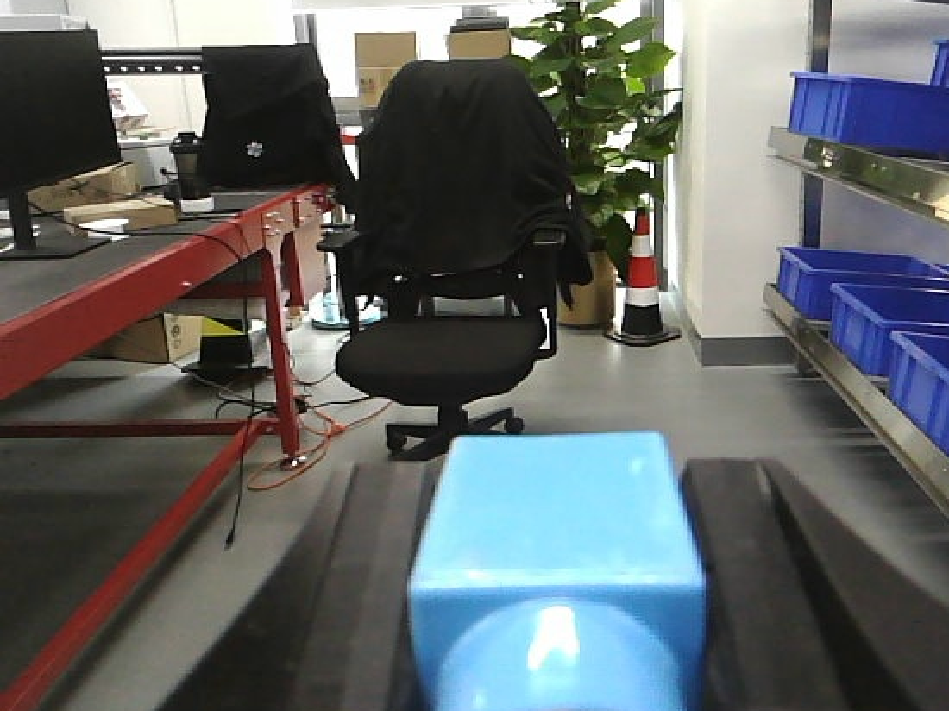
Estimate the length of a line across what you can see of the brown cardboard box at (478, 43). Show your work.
Real size ≈ 23.8 cm
Opposite edges: (447, 45), (509, 43)
Size in pixels = √((509 − 447)² + (45 − 43)²) = 62 px
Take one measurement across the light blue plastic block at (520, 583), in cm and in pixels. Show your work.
Real size ≈ 2.8 cm
Opposite edges: (409, 583), (704, 583)
Size in pixels = 704 − 409 = 295 px
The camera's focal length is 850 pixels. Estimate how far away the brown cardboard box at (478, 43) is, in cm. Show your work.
Distance = focal length × real size ÷ size in pixels = 850 × 23.8 ÷ 62 = 326.3 cm
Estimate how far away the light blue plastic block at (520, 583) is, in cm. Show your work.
Distance = focal length × real size ÷ size in pixels = 850 × 2.8 ÷ 295 = 8.1 cm
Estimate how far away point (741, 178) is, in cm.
284.2
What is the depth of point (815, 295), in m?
2.461
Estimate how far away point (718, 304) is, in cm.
296.1
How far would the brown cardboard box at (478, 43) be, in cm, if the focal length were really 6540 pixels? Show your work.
Distance = focal length × real size ÷ size in pixels = 6540 × 23.8 ÷ 62 = 2510.5 cm
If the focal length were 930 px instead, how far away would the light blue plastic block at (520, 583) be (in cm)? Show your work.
Distance = focal length × real size ÷ size in pixels = 930 × 2.8 ÷ 295 = 8.8 cm
